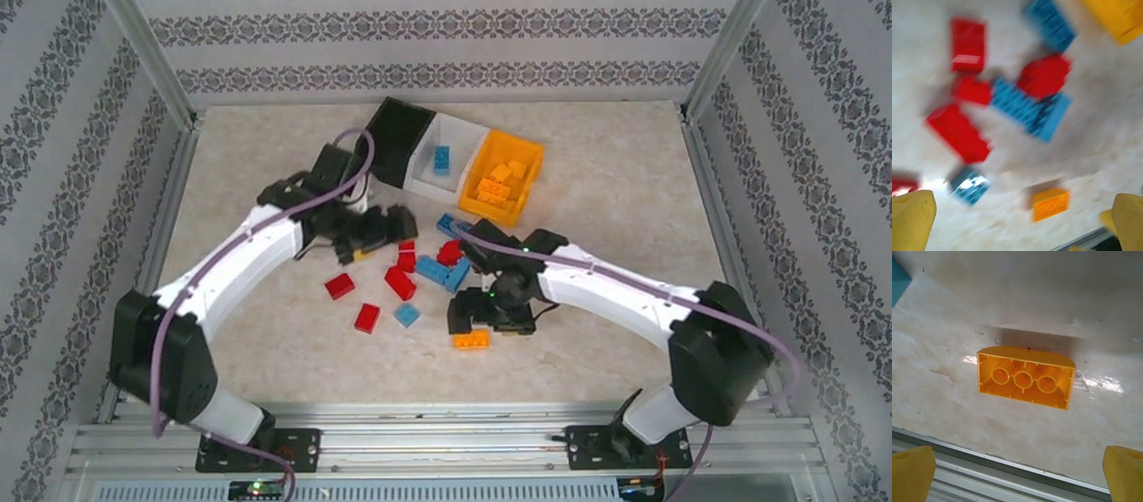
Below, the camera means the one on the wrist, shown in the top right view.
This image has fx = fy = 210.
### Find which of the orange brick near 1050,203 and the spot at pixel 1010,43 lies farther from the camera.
orange brick near 1050,203

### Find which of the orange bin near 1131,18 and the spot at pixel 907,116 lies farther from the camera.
orange bin near 1131,18

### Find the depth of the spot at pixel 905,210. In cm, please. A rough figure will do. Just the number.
7

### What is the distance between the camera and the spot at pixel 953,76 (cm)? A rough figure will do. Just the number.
21

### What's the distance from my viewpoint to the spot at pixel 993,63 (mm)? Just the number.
227

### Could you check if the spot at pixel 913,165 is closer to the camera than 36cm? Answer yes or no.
Yes.

